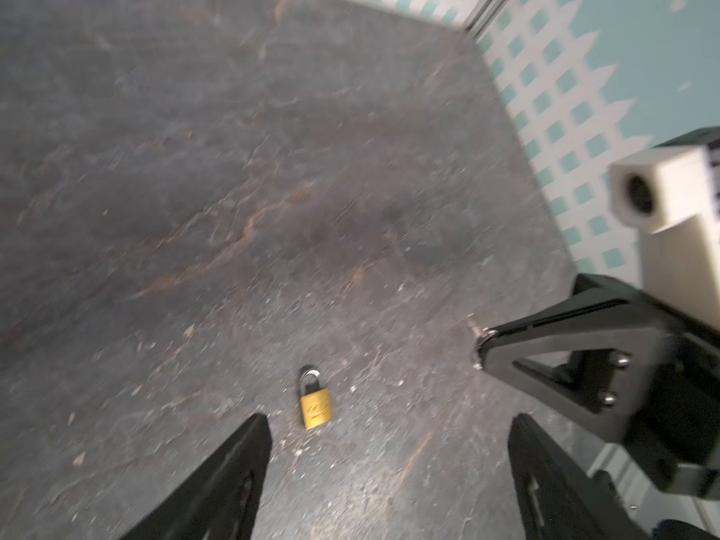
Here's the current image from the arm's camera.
Work out how far the brass padlock located at column 315, row 406 is from the camera's viewpoint. (Unit: centimetres) Use a full sentence. -> The z-distance from the camera to the brass padlock located at column 315, row 406 is 26 cm.
How far back from the lens is the surface at column 498, row 140 in centimetres? Use a full sentence. -> The camera sees the surface at column 498, row 140 at a depth of 51 cm.
If you measured from the camera, would the surface at column 272, row 422 or the surface at column 550, row 90 be closer? Use a full sentence. -> In the comparison between the surface at column 272, row 422 and the surface at column 550, row 90, the closer to the camera is the surface at column 272, row 422.
Check whether the surface at column 35, row 449 lies at a greater depth than the surface at column 455, row 144. Return a boolean. -> False
Find the distance between the surface at column 429, row 57 and the camera. (Unit: centimetres) Use a full sentence. -> The estimated depth of the surface at column 429, row 57 from the camera is 49 cm.
How far back from the lens is the surface at column 178, row 218 in centimetres? Use a full sentence. -> From the viewpoint of this photo, the surface at column 178, row 218 is 27 cm away.
Based on this photo, what's the distance between the surface at column 272, row 422 and the brass padlock located at column 315, row 406 in centimetres? Use a full sentence. -> The distance from the surface at column 272, row 422 to the brass padlock located at column 315, row 406 is 4 cm.
